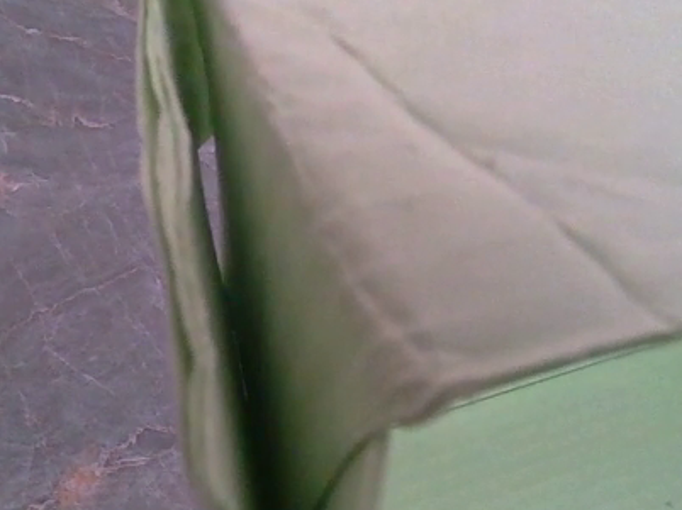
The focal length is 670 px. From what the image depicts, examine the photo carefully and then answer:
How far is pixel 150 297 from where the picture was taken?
0.803 feet

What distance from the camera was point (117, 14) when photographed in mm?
303

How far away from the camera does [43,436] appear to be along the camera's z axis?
19.3cm

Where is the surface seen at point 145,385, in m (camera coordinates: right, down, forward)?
(-0.069, 0.046, 0.227)

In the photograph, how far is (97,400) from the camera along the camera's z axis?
211 mm

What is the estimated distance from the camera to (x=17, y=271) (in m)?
0.211

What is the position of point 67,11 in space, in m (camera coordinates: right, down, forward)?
(-0.116, -0.103, 0.280)

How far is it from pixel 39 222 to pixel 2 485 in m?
0.091

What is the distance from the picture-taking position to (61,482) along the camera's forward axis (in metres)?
0.191

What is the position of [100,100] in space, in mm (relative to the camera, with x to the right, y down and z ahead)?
(-99, -63, 271)

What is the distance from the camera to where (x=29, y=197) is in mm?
227

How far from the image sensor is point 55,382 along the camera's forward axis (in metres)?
0.203

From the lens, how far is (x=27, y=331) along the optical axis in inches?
8.04
